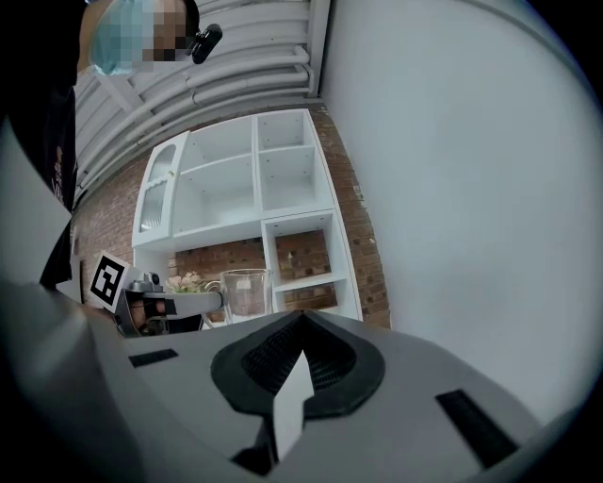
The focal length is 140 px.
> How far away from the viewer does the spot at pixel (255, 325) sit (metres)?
Maybe 0.075 metres.
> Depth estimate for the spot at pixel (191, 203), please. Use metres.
Looks like 0.637 metres.
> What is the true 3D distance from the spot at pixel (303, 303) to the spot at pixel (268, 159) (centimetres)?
My estimate is 77.0 centimetres.
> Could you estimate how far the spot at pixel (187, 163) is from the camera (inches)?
Estimated at 23.4 inches.
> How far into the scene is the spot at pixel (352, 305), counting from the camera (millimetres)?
Close to 471 millimetres.
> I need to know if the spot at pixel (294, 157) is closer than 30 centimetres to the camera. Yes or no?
No
